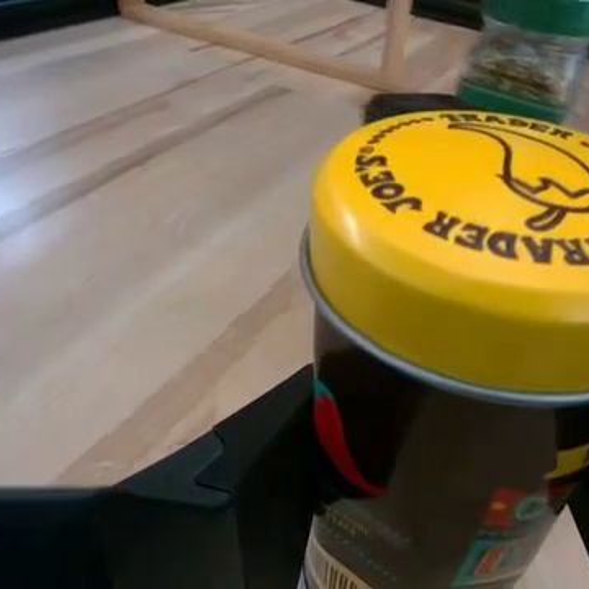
how far should the hand go to the side and up or down to be in front of the yellow-lidded jar at <503, 246>
[cm] Roughly is fine. 0 right / 4 up
